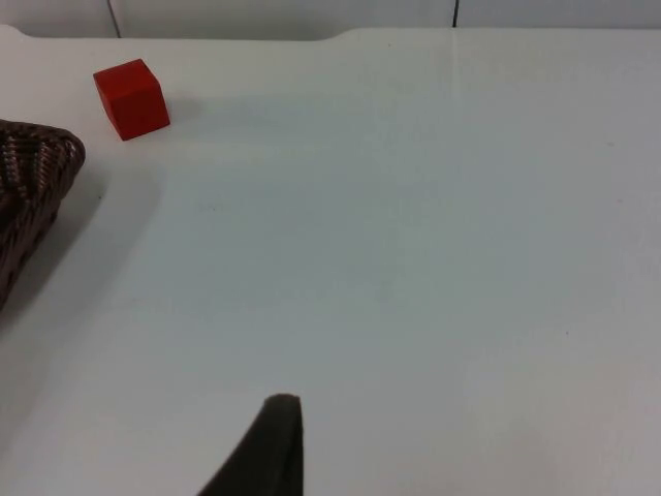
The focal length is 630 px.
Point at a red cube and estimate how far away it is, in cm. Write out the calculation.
Pixel: (130, 98)
Opposite edges: (121, 64), (144, 134)
Size in the image = √((144 − 121)² + (134 − 64)²) = 74 px
True size ≈ 6.7 cm
Distance from the camera = focal length × true size ÷ size in the image = 630 × 6.7 ÷ 74 = 57.0 cm
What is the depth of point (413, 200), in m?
0.545
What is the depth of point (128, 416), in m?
0.421
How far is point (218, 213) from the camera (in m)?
0.543
